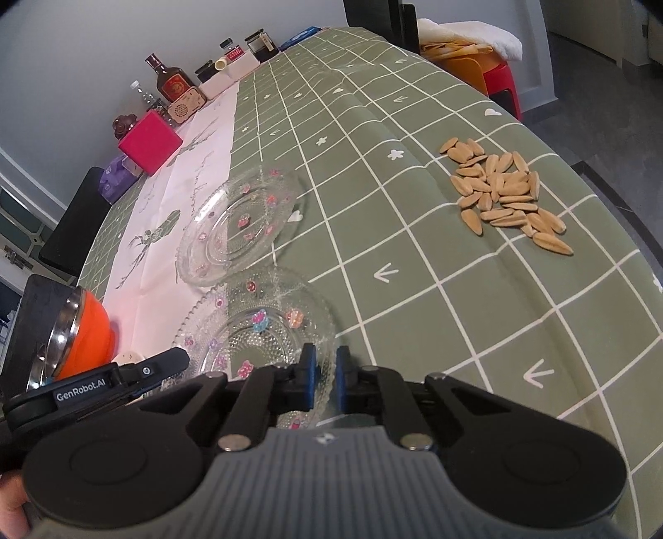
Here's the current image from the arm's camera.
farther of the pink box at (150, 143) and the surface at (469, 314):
the pink box at (150, 143)
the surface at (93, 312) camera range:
0.284 m
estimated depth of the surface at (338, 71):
0.390 m
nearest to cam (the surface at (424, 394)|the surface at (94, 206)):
the surface at (424, 394)
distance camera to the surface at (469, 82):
0.624 m
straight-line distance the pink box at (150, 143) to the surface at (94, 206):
0.328 m
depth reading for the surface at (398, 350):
0.157 m
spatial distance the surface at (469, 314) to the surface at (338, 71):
0.412 m
